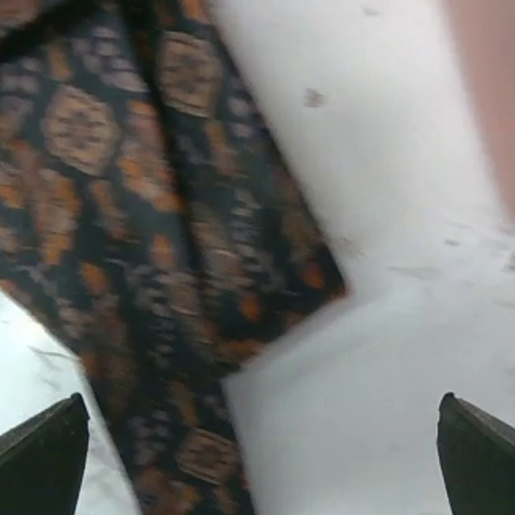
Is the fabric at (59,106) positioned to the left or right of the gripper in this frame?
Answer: left
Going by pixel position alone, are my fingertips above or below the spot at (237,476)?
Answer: above
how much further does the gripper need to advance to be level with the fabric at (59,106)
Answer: about 58 millimeters
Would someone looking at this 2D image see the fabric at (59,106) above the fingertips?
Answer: yes
